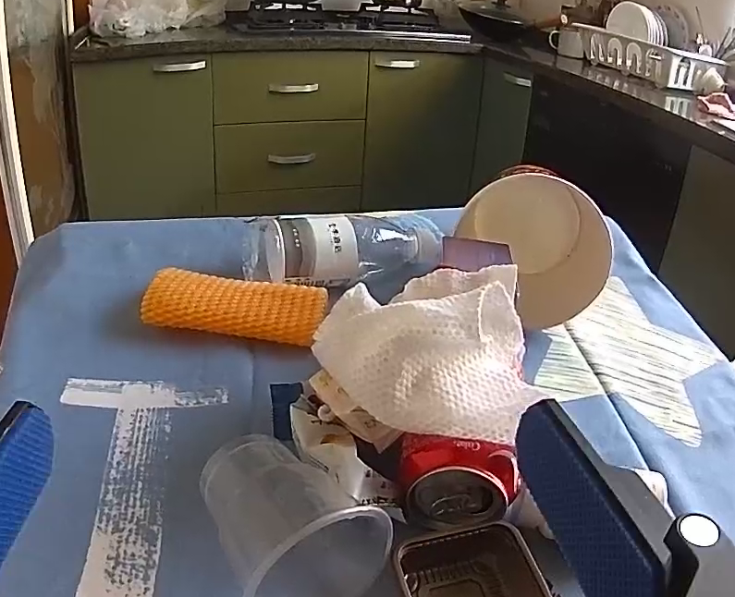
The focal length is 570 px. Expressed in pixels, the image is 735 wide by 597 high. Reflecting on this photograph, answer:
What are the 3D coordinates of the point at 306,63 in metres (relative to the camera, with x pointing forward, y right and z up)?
(1.526, -0.161, 0.672)

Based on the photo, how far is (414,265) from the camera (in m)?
0.533

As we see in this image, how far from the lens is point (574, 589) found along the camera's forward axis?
0.865ft

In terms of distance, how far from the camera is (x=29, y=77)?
980mm

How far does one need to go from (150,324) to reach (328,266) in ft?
0.502

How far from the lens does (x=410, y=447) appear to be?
0.958ft

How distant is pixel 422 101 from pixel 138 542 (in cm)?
163.8

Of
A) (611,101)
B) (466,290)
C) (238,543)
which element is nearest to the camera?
(238,543)

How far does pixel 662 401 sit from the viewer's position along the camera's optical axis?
15.63 inches

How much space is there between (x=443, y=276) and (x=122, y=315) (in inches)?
10.29

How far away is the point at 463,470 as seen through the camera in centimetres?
27.4

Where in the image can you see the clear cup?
(293, 532)

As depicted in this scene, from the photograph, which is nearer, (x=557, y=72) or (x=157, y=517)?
(x=157, y=517)

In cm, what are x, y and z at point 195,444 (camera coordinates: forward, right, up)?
(32.9, -10.3, -9.1)

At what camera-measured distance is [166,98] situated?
1.448m

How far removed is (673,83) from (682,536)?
154.1 cm

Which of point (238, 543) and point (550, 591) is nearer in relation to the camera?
point (238, 543)

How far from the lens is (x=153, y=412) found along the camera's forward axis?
34.6 cm
